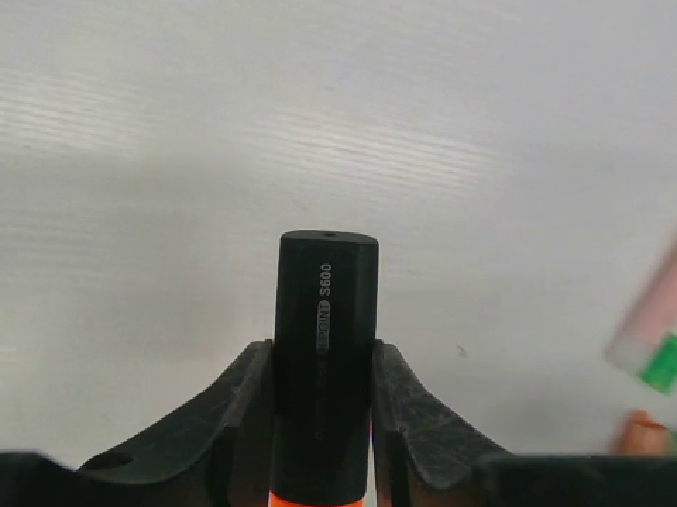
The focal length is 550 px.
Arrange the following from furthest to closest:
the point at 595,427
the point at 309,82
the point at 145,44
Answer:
the point at 595,427 > the point at 309,82 > the point at 145,44

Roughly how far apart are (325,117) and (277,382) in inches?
5.46

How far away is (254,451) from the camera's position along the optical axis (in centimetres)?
10.0

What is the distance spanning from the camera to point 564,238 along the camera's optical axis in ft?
0.964

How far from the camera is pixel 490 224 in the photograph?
0.912 ft

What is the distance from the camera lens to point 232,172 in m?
0.235

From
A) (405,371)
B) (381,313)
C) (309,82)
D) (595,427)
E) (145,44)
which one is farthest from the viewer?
(595,427)

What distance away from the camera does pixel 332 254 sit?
131mm

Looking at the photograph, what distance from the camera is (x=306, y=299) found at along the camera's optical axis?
13.2 cm

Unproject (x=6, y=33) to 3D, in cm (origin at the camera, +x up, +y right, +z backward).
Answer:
(7.9, -11.9, -20.3)

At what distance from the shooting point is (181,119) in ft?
0.741

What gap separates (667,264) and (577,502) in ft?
1.114

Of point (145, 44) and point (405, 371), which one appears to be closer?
point (405, 371)

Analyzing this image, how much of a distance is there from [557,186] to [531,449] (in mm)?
150

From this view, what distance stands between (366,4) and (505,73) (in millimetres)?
76

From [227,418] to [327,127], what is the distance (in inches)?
6.91

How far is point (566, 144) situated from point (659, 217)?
0.261 ft

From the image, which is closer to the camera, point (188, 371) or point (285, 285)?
point (285, 285)

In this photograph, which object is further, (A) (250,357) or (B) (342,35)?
(B) (342,35)

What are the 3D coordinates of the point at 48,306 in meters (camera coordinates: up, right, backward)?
(-0.021, -0.116, -0.220)

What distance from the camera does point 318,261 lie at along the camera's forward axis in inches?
5.16

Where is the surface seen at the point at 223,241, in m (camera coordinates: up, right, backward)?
(0.005, -0.049, -0.238)

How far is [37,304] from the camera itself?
219 millimetres
